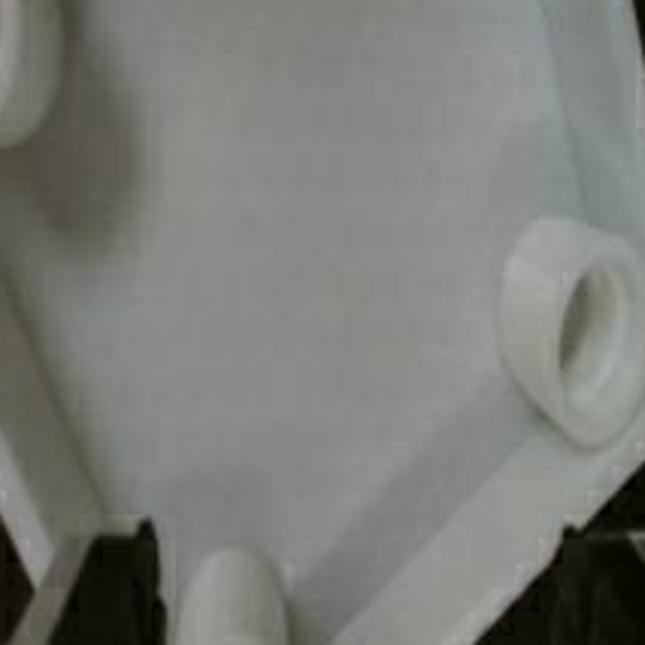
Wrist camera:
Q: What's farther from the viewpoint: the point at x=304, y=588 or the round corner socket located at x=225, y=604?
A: the point at x=304, y=588
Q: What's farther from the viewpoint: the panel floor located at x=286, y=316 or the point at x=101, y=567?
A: the panel floor located at x=286, y=316
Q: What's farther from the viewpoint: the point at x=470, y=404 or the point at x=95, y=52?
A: the point at x=470, y=404
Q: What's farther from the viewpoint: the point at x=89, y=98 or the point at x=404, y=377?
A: the point at x=404, y=377
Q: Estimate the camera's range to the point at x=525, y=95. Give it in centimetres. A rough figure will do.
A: 14 centimeters
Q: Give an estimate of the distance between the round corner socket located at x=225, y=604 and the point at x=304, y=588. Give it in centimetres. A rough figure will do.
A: 3 centimeters
